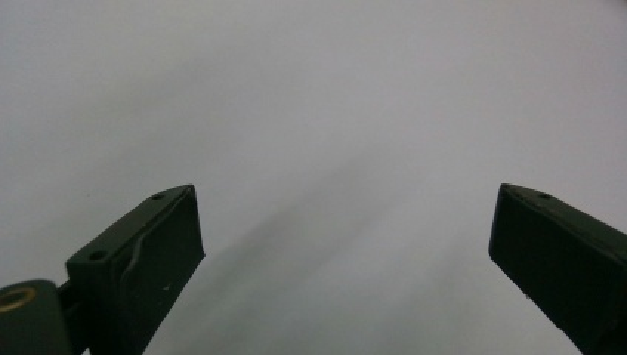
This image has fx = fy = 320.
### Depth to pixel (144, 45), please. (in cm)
17.0 cm

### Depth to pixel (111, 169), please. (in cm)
14.3 cm

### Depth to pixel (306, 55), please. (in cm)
18.6 cm

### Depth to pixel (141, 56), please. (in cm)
16.7 cm

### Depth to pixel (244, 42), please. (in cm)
18.2 cm

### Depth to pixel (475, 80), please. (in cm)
20.0 cm

